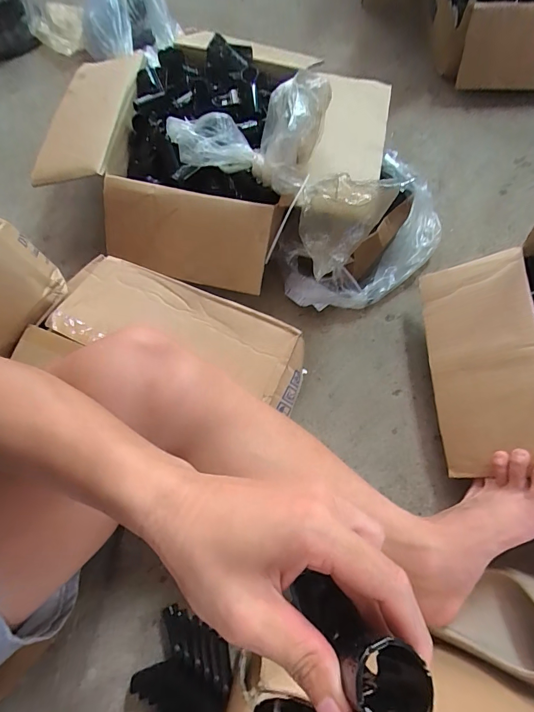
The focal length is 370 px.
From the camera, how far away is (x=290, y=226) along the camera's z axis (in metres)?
0.598

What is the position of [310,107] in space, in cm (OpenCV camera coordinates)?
(5.6, -32.4, 48.3)

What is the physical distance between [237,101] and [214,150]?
157 millimetres

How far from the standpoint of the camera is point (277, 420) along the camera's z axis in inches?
15.51

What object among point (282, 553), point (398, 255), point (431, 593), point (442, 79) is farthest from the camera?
point (442, 79)

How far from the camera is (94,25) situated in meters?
0.948

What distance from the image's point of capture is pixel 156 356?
13.12 inches

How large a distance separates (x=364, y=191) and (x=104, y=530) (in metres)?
0.477

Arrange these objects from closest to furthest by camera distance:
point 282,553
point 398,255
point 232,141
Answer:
point 282,553 → point 232,141 → point 398,255

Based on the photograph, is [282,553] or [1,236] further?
[1,236]

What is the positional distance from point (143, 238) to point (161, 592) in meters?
0.517

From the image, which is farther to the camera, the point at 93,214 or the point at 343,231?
the point at 93,214

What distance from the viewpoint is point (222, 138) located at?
0.551 m

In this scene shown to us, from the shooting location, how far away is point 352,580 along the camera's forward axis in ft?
0.544

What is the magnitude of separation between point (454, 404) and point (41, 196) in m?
0.855

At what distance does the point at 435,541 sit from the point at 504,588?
0.130m

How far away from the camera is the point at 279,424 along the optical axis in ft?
1.287

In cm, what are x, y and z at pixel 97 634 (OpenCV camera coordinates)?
(-21.2, 34.8, 46.3)

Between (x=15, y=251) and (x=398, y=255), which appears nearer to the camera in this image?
(x=15, y=251)

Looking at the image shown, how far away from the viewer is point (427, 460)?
534mm

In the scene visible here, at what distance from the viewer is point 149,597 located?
1.573 ft

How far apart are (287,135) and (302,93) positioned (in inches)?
2.22

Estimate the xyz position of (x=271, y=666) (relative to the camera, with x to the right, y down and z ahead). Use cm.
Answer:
(0.4, 28.9, 34.5)
